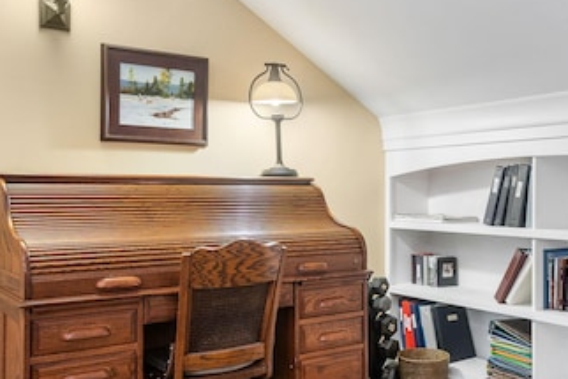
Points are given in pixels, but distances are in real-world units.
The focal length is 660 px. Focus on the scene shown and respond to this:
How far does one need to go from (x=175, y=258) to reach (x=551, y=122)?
69.4 inches

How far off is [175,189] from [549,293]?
1.74 metres

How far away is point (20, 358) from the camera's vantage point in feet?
7.22

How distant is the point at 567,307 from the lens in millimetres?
2879

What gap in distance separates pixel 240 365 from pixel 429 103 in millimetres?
1790

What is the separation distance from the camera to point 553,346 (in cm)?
296

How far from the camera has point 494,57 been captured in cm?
282

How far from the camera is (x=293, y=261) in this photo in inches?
106

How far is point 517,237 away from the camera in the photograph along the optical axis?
307 cm

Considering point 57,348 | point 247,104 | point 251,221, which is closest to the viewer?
point 57,348

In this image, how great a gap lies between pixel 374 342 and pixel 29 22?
217 cm

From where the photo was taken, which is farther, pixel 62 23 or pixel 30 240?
pixel 62 23

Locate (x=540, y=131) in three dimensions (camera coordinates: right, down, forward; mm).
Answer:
(1192, -271, 2956)

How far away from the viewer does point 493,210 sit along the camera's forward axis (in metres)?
3.19

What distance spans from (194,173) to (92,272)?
3.56 feet

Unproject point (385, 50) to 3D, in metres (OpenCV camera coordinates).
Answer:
(0.50, -0.68, 3.19)

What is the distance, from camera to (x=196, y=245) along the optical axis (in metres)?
2.52

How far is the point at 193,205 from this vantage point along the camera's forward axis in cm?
268

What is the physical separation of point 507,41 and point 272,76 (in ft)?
3.80

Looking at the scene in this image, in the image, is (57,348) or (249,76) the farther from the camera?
(249,76)

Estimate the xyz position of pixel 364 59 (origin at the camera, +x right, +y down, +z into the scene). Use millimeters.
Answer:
(416, -670, 3360)

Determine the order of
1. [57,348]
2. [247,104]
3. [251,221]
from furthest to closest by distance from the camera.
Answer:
[247,104], [251,221], [57,348]

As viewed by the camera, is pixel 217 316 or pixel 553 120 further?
pixel 553 120
